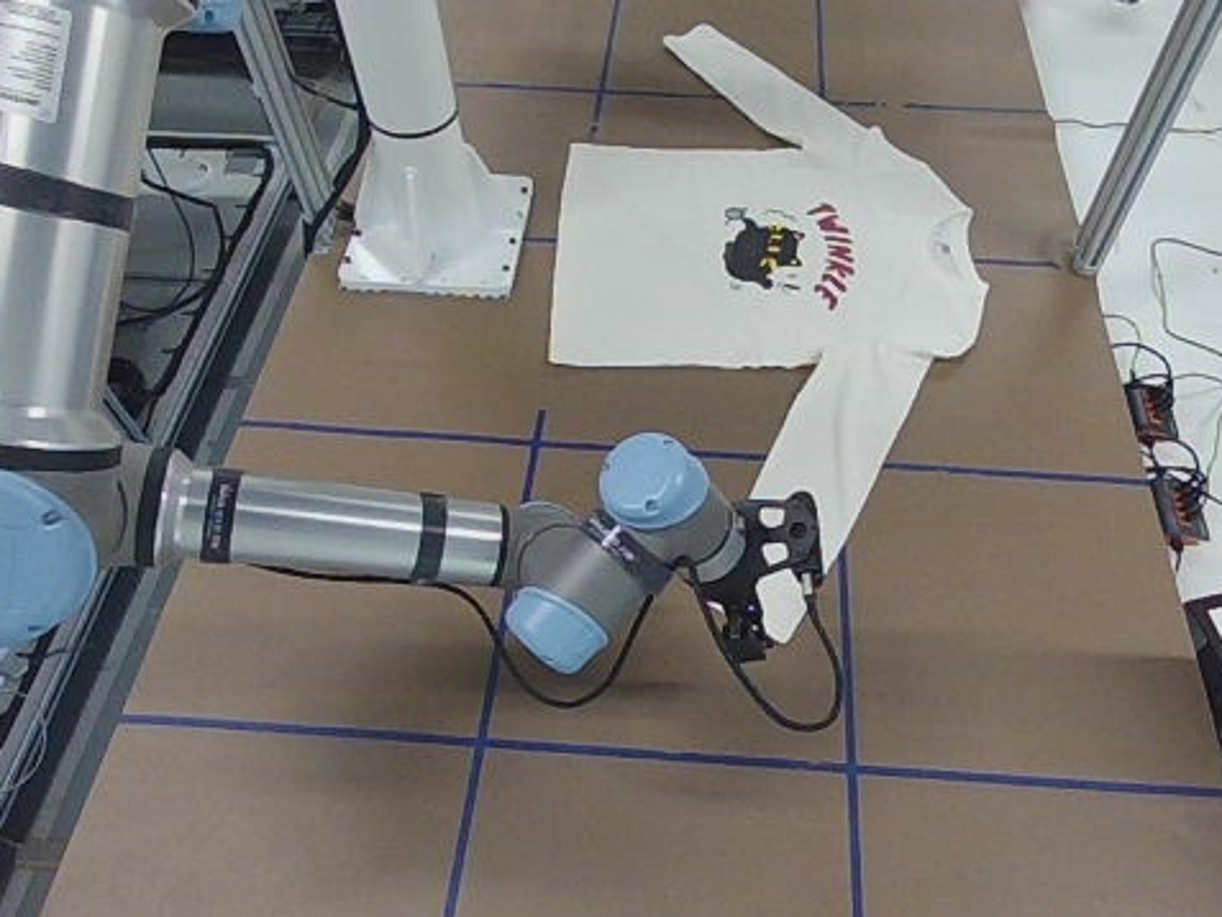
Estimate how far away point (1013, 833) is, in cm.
96.8
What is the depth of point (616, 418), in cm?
127.6
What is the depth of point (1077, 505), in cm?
119.7
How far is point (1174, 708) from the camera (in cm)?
104.4
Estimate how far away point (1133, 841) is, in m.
0.964
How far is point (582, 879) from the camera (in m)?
0.941
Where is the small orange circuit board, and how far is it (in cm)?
(1148, 400), 138.1 cm
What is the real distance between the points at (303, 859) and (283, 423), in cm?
57.1
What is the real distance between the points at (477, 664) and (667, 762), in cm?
24.2
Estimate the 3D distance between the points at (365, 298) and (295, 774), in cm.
70.9
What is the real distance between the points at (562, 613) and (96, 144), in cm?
42.1
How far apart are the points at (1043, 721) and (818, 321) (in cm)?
63.0
